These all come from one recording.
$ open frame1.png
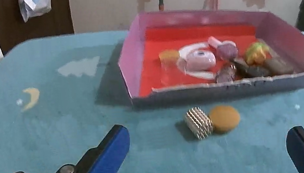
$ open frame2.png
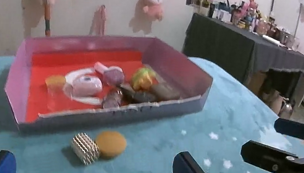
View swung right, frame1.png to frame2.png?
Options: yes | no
yes

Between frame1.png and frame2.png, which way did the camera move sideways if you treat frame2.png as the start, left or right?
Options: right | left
left

